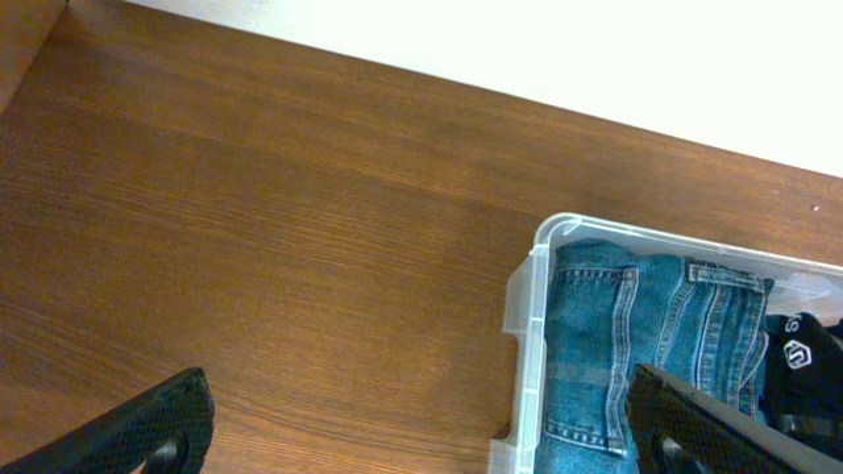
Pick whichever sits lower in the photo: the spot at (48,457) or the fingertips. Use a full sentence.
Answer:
The spot at (48,457) is lower in the photo.
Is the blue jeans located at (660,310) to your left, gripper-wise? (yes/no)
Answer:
no
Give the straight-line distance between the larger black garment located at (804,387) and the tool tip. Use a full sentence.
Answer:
The larger black garment located at (804,387) lies roughly 41.5 centimetres from the fingertips.
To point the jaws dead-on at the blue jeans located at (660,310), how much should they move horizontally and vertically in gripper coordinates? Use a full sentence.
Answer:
The alignment correction needed for the blue jeans located at (660,310) in the gripper's frame is 19.2 centimetres right and 13.0 centimetres down.
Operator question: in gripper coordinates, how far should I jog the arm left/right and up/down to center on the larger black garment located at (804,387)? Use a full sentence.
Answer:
Aligning the claw with the larger black garment located at (804,387) in gripper coordinates takes 31.5 centimetres right and 19.2 centimetres down.
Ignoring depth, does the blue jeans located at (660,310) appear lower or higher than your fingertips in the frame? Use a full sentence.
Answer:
In the frame, the blue jeans located at (660,310) appears higher than the fingertips.
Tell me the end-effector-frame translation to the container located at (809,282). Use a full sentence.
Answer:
The TCP reaches the container located at (809,282) after a tool-frame translation of 33.5 centimetres right, 12.3 centimetres down and 24.3 centimetres forward.
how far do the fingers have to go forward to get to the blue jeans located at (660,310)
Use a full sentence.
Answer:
Projected onto the approach axis, the distance from the fingertips to the blue jeans located at (660,310) comes to 21.2 centimetres.
